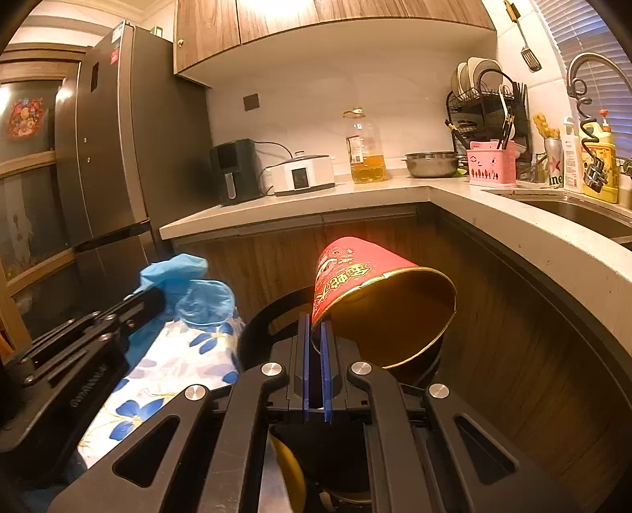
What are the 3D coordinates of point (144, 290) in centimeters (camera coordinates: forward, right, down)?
(13.4, -11.2, 2.2)

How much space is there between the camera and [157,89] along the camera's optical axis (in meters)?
0.742

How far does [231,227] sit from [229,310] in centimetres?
71.3

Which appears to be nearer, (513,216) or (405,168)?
(513,216)

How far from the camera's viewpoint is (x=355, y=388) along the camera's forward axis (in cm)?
7.4

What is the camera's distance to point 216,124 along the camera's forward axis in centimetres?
121.4

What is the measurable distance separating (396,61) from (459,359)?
137.1 centimetres

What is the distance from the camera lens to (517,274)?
286 mm

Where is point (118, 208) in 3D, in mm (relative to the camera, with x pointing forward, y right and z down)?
(710, -743, -185)

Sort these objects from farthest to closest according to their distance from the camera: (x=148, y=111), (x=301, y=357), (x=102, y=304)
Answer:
(x=102, y=304) > (x=148, y=111) > (x=301, y=357)

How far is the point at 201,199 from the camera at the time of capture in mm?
1145

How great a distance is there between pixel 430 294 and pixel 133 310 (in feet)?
0.571

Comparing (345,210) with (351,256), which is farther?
(345,210)

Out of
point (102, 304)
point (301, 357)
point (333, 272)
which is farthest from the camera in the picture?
point (102, 304)

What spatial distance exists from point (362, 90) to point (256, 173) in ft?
2.292

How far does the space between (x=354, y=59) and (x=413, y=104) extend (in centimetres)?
39.2

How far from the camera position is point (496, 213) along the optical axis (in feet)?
0.969

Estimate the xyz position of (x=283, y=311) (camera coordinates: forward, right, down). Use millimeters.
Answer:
(337, -44, 76)

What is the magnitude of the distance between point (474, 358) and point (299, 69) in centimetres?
144.0

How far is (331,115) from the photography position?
1.131 m

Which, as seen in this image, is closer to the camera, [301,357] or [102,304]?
[301,357]

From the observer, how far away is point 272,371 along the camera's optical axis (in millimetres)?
78

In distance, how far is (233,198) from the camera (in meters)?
1.048
